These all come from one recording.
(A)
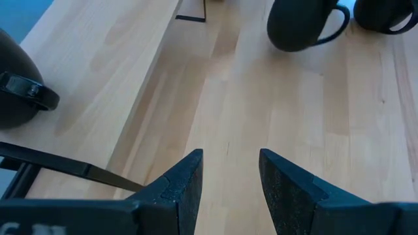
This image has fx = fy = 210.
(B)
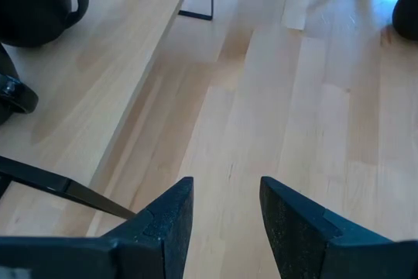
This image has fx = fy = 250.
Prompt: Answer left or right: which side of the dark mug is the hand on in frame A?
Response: right

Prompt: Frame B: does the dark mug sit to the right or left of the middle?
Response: left

